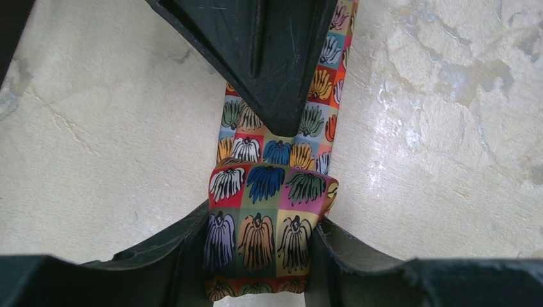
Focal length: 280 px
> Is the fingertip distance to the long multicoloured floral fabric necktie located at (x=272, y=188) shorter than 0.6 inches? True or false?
false
